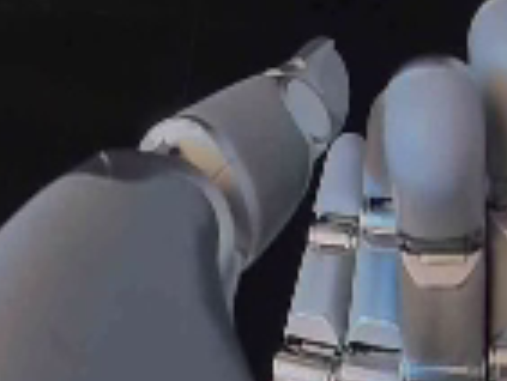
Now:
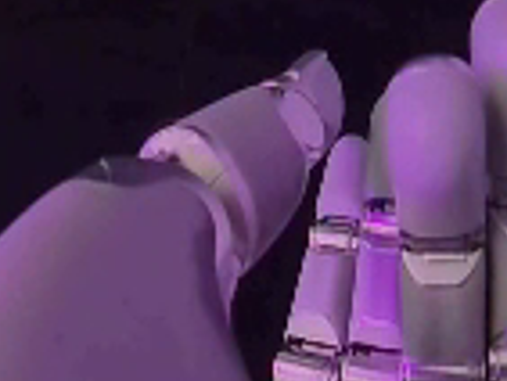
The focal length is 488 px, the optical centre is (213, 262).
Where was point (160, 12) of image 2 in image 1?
[159, 43]
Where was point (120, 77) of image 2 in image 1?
[120, 111]
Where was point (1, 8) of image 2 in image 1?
out of view
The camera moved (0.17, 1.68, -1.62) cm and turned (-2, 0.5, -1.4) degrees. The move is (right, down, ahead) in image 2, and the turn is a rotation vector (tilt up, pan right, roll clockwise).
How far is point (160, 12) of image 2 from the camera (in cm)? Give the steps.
Match in image 1: (159, 43)
Lens distortion: too large to triangulate
Depth ≈ 68.9 cm
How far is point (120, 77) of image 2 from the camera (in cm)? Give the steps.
Match in image 1: (120, 111)
Lens distortion: too large to triangulate
Depth ≈ 67.5 cm
